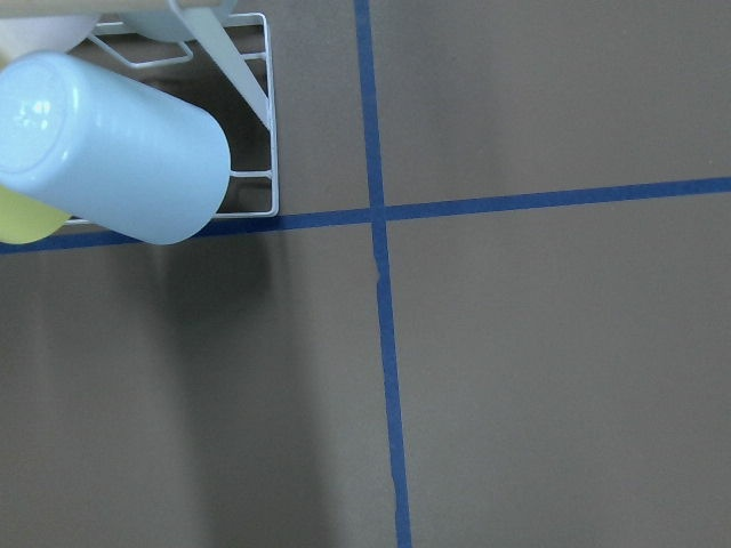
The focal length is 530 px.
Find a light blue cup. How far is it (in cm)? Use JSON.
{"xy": [115, 150], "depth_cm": 20.7}
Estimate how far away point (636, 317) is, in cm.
35.4
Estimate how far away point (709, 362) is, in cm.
35.4
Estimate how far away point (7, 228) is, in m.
0.256
